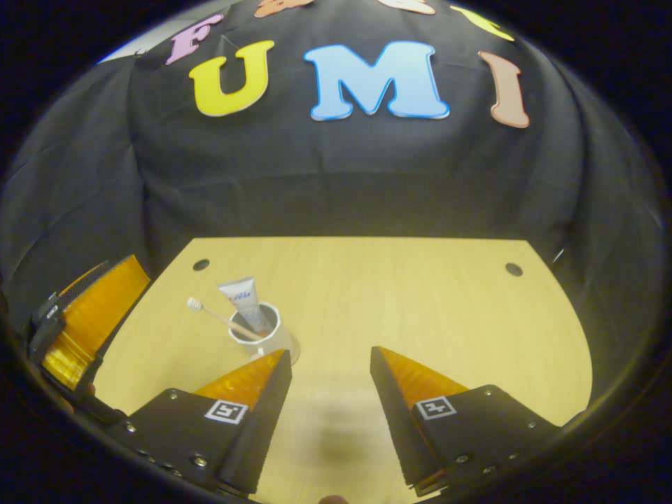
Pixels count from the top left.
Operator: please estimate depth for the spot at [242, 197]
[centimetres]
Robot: 70.6 cm
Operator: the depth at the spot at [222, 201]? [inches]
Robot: 28.6 in
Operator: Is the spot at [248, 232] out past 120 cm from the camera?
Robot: no
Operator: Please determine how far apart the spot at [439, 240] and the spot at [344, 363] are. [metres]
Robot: 0.453 m
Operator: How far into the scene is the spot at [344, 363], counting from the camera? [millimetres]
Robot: 314 mm
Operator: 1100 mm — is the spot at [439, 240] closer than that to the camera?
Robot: yes
